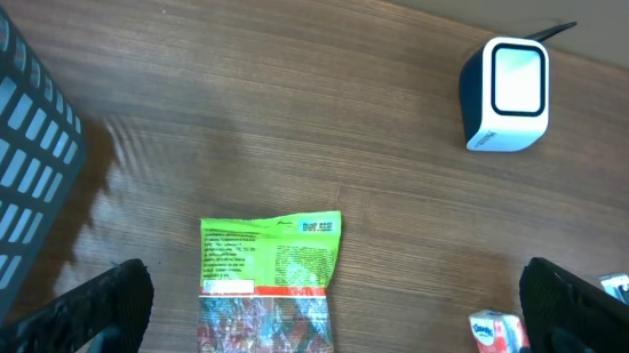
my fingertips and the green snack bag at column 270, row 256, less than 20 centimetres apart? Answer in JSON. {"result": false}
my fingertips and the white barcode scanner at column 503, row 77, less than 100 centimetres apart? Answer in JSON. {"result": true}
